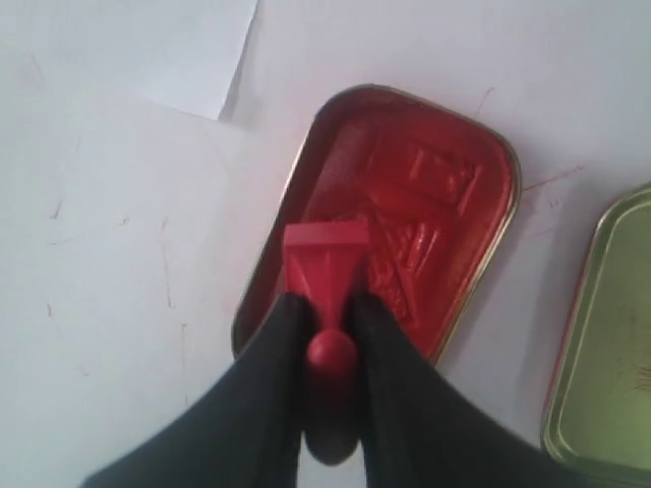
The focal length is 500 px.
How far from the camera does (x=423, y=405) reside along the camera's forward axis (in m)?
0.073

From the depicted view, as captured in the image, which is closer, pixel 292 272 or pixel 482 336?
pixel 292 272

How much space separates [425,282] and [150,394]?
0.137 meters

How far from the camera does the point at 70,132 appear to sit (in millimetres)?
220

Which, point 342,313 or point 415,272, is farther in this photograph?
point 415,272

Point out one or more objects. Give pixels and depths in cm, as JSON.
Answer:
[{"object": "tiny bright red plastic stamp", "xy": [326, 250], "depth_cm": 10.7}]

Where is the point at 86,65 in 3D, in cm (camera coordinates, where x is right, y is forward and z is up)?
(-10.1, 21.6, 6.6)

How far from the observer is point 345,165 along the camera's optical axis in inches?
7.88

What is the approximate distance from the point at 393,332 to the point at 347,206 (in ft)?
0.360

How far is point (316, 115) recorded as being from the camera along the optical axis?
19.7 cm

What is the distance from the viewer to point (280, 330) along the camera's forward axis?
0.322ft

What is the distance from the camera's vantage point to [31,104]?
8.68 inches

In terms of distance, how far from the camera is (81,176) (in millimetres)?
222

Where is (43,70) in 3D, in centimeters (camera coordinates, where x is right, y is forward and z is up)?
(-12.1, 21.8, 6.5)

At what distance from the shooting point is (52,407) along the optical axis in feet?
0.783

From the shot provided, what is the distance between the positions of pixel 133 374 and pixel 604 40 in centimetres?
24.3

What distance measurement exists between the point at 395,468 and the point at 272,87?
17.5cm

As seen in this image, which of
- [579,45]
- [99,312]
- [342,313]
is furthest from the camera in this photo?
[99,312]
